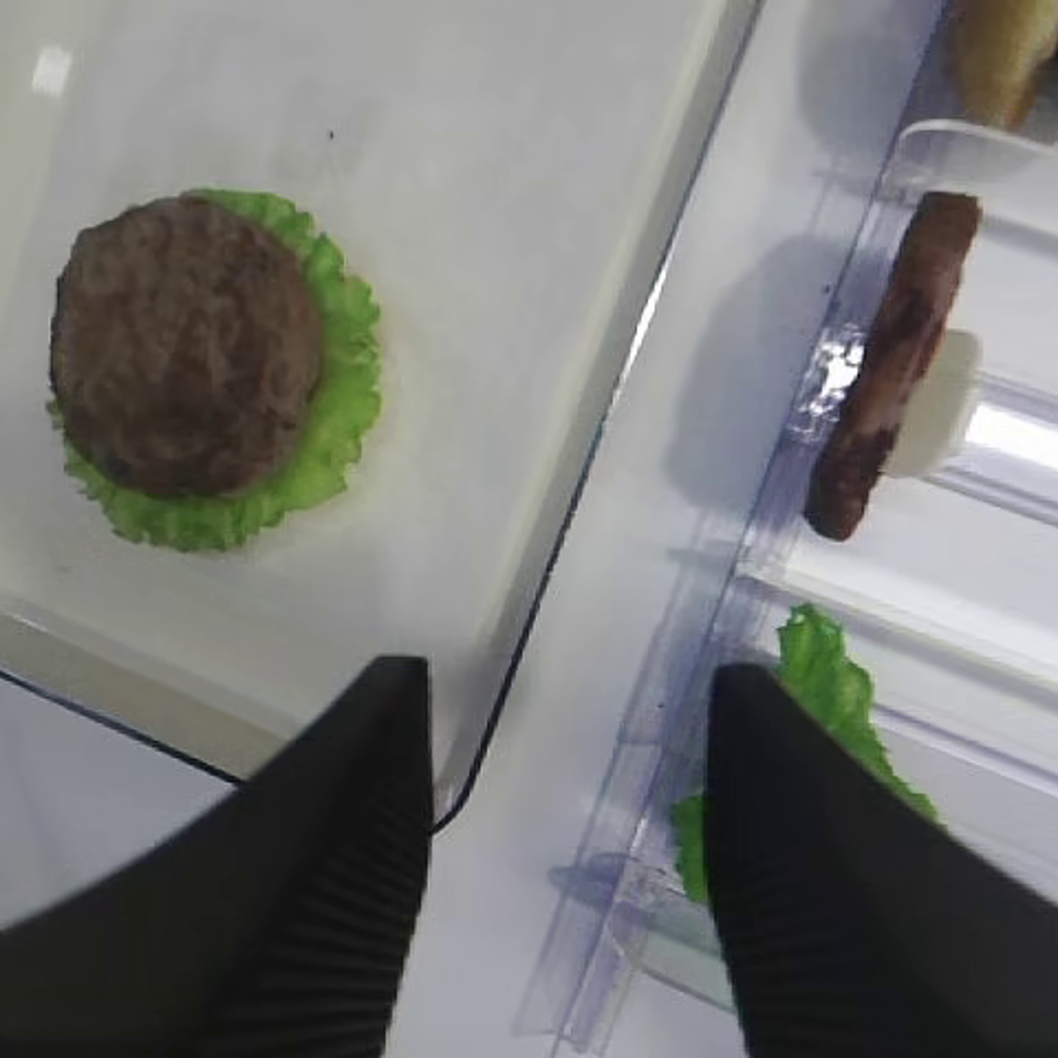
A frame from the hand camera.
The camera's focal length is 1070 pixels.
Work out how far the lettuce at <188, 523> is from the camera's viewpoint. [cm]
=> 34.2
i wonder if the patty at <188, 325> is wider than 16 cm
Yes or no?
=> no
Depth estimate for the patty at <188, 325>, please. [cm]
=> 32.6
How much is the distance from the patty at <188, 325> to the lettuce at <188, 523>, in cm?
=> 6.3
